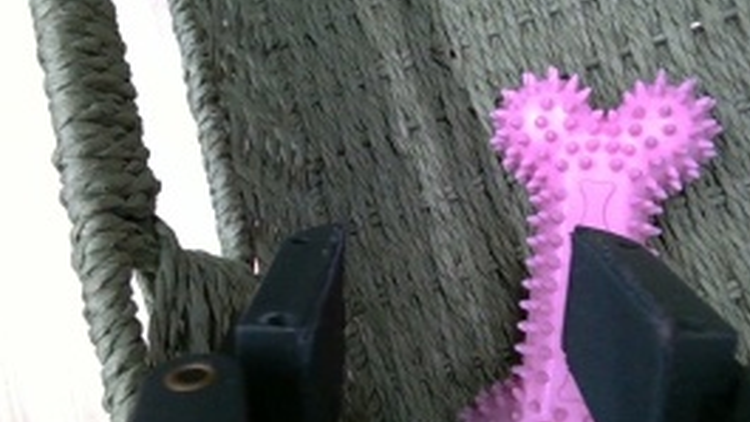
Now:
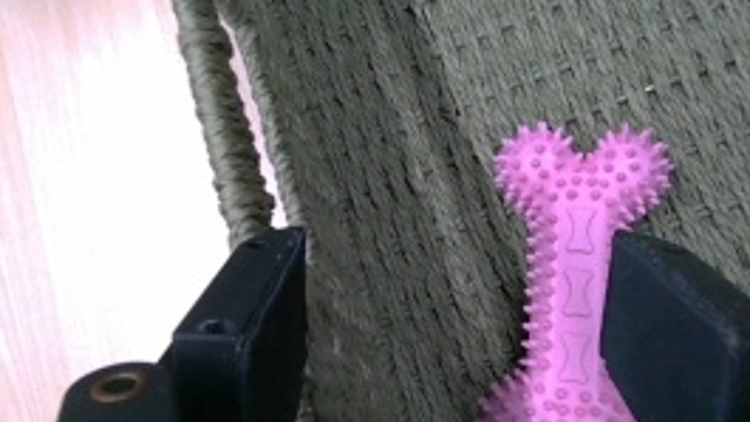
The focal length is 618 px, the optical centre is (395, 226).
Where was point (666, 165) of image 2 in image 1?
[711, 128]
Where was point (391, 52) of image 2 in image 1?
out of view
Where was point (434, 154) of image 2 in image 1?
[422, 105]
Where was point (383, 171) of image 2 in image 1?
[361, 125]
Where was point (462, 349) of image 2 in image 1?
[448, 344]
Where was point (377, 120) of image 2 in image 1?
[356, 62]
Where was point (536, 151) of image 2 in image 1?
[542, 107]
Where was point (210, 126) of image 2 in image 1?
[53, 76]
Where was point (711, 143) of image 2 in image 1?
out of view
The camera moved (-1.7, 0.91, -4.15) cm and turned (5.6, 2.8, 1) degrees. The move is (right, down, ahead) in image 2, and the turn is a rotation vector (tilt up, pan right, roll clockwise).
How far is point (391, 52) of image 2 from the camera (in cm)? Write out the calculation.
Match in image 1: out of view, so can't triangulate
Estimated depth ≈ 25.7 cm
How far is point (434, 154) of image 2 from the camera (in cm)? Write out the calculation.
Match in image 1: (422, 105)
Lens distortion: small
Without the rotation = (422, 105) rotated by (-5.6, -2.8, -1) degrees = (390, 167)
Disparity in x = 390 − 434 = -44 px
Pixels from centre = 390 − 395 = -5 px
Depth = (focal length × move right − pixels from centre × move ahead) ÷ disparity = (618 × (-1.7) − (-5) × (-4.15)) ÷ (-44) = (-1050.6 − 20.75) ÷ (-44) = -1071.35 ÷ (-44) = 24.3 cm
